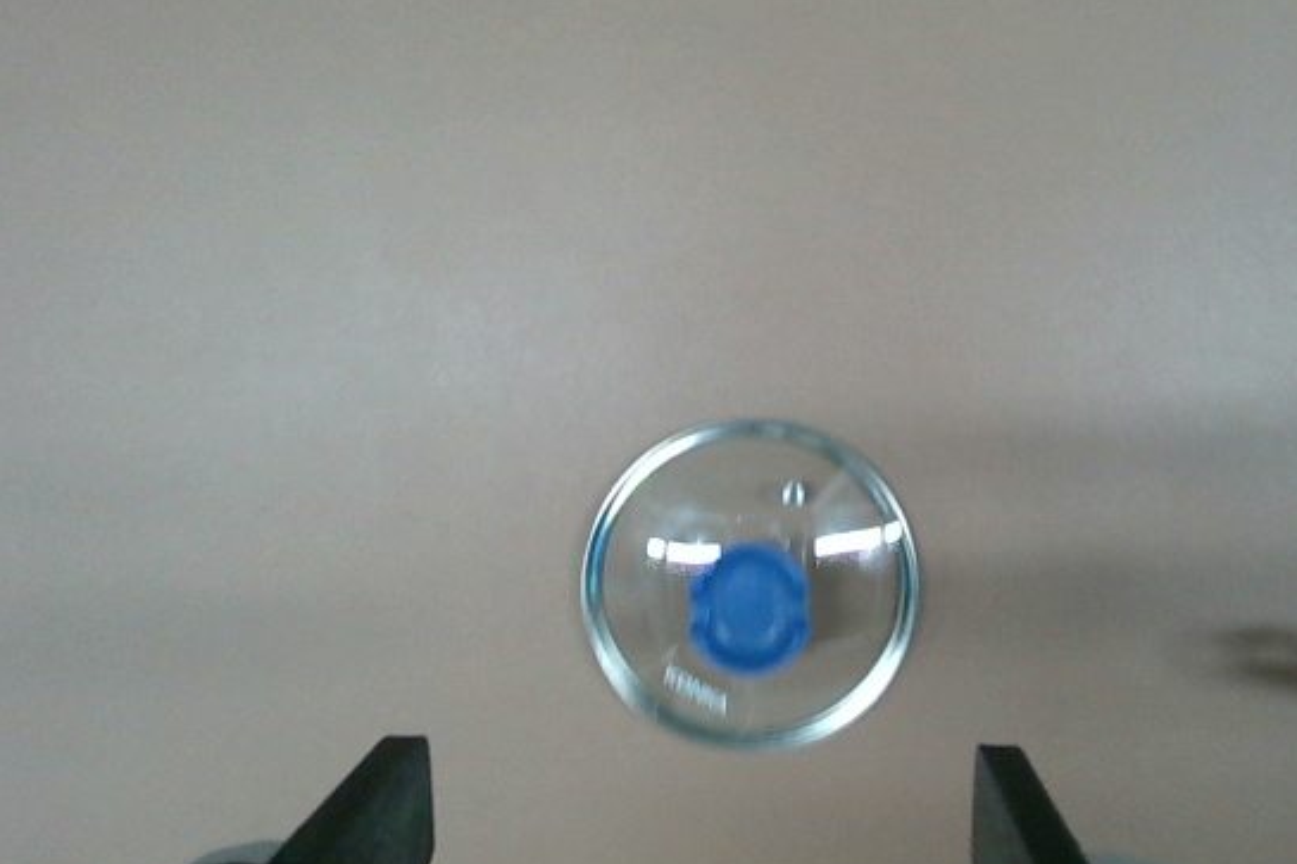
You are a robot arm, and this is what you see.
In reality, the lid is 17.5 centimeters wide.
